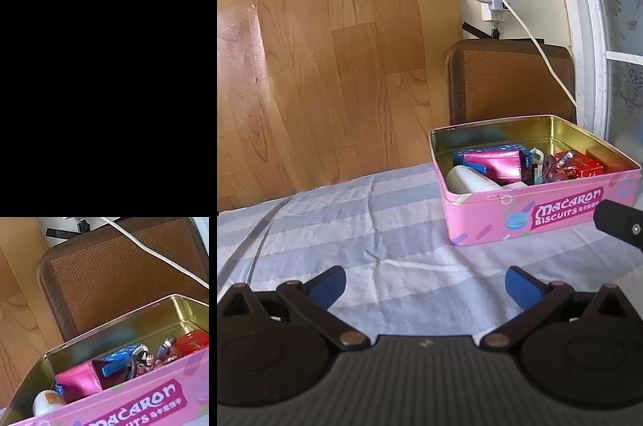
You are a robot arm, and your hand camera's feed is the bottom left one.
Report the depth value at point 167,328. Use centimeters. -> I'd say 57cm.
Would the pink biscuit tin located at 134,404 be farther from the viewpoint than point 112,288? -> no
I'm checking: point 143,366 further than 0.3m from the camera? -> yes
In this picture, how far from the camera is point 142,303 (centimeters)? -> Roughly 60cm from the viewpoint.
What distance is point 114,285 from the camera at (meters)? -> I'd say 0.58m.
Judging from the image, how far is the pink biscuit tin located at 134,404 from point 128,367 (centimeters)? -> Roughly 13cm in a straight line.
